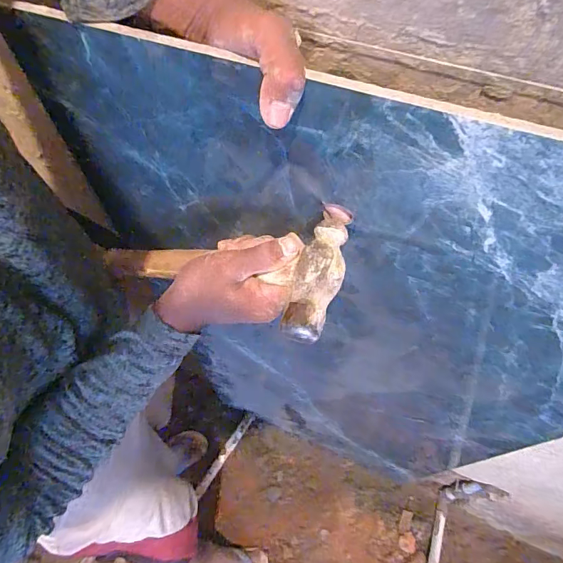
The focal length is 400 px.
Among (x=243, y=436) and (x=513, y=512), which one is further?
(x=243, y=436)

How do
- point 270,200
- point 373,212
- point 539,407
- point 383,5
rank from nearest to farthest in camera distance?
point 383,5, point 373,212, point 270,200, point 539,407

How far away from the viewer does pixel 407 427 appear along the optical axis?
0.707 metres

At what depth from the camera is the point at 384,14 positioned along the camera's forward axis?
0.256 m

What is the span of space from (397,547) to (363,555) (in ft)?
0.351

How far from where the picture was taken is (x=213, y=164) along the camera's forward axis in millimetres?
335

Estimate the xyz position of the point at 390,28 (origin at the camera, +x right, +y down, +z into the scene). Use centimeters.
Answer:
(7.1, -16.5, 26.0)

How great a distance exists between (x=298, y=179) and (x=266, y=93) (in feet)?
0.271

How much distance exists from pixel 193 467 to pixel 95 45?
3.770 feet

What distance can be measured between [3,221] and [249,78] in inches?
6.53

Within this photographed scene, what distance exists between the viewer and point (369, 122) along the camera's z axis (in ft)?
0.790

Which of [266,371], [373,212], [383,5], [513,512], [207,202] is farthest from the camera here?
[513,512]

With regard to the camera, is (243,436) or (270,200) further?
(243,436)

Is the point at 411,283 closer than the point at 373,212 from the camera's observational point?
No

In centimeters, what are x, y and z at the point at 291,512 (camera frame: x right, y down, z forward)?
(2.8, 66.4, 114.9)

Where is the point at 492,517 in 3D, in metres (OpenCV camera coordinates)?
(0.585, 0.655, 1.110)

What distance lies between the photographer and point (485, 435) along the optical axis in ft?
1.881

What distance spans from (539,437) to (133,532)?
59.6 centimetres

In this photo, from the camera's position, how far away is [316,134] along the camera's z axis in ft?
0.865

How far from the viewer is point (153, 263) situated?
421 millimetres

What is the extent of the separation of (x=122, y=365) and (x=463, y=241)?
290 mm

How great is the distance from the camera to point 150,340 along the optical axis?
33.4cm

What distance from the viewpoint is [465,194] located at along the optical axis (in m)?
0.254
